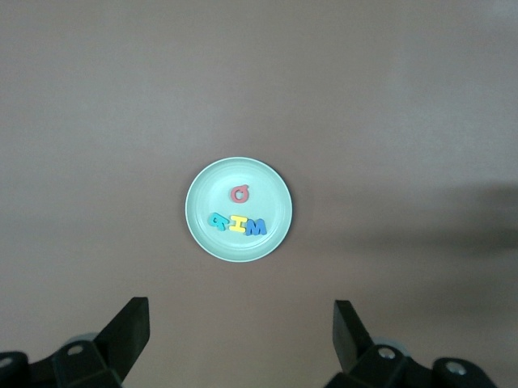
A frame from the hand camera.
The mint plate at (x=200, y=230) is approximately 200 millimetres in width.
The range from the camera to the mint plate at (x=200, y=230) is 604 millimetres.
